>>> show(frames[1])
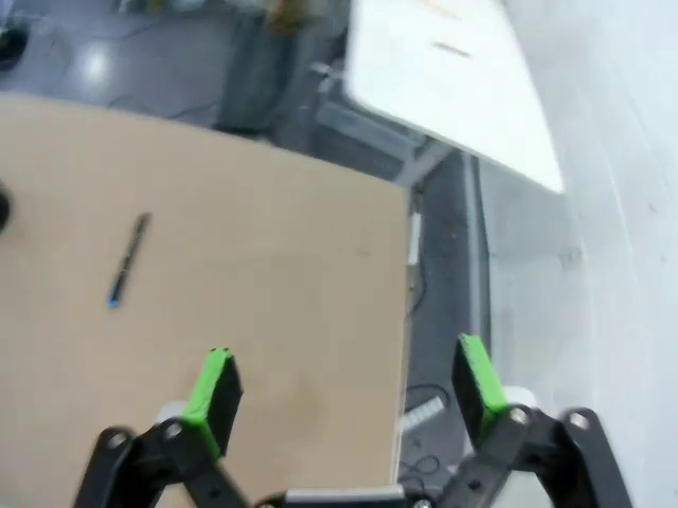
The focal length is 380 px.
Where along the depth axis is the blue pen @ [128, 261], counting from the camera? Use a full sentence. The blue pen @ [128, 261] has a depth from the camera of 43 cm.
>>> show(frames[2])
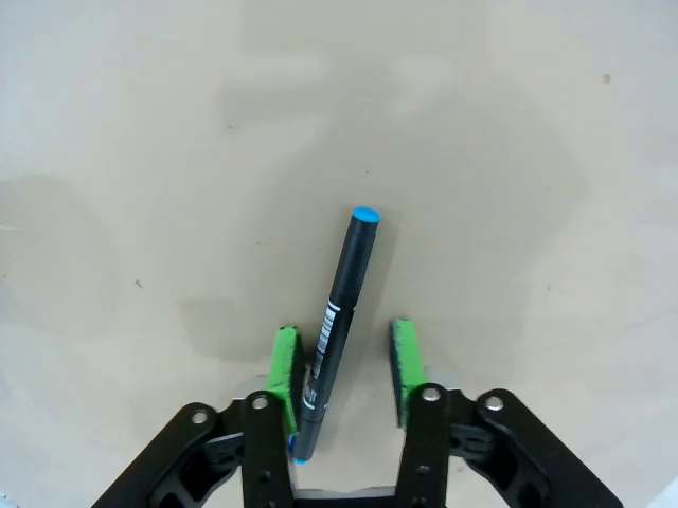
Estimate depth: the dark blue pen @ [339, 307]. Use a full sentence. The depth at the dark blue pen @ [339, 307] is 13 cm.
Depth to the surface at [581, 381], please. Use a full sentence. The distance between the lens and the surface at [581, 381] is 17 cm.
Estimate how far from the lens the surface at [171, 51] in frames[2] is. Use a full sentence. The depth at the surface at [171, 51] in frames[2] is 10 cm.
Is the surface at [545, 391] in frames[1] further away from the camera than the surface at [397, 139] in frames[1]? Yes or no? No.
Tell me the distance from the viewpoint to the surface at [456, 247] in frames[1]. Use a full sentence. The surface at [456, 247] in frames[1] is at a depth of 186 cm.
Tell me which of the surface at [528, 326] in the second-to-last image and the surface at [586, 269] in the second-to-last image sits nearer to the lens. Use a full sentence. Out of the surface at [528, 326] in the second-to-last image and the surface at [586, 269] in the second-to-last image, closest to the camera is the surface at [586, 269] in the second-to-last image.
